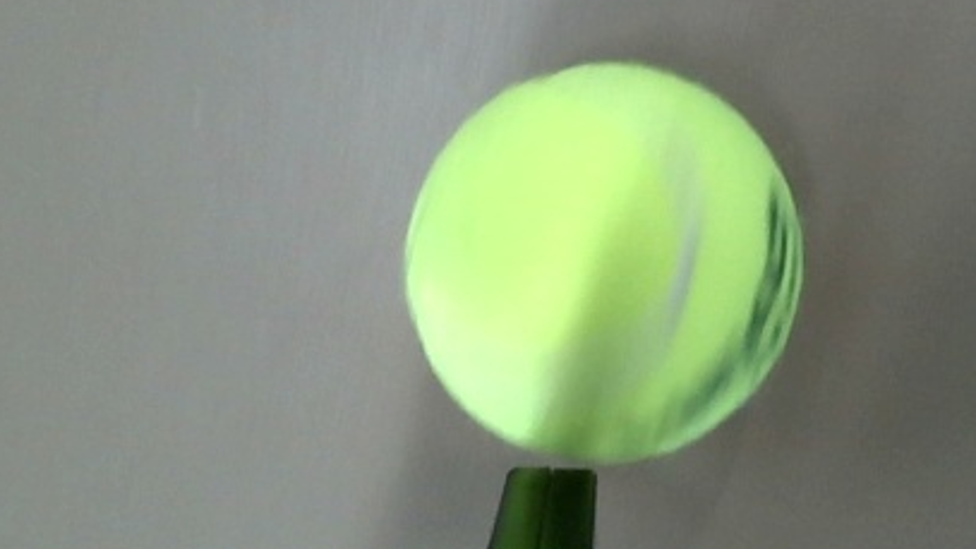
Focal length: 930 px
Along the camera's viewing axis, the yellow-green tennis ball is 146mm out.
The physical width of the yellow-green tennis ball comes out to 65mm.
